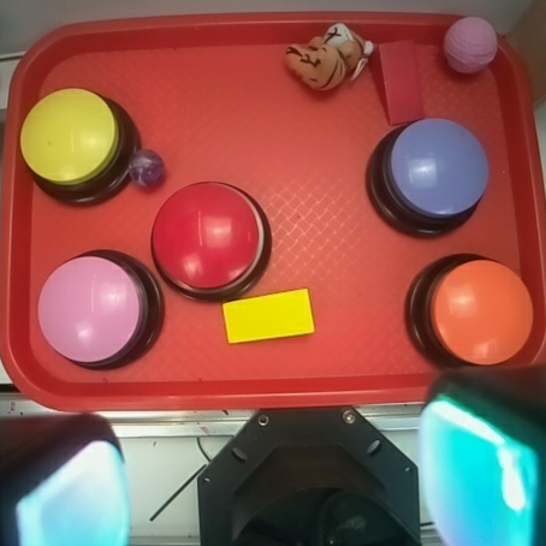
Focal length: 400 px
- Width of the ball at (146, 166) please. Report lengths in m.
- 0.026 m.
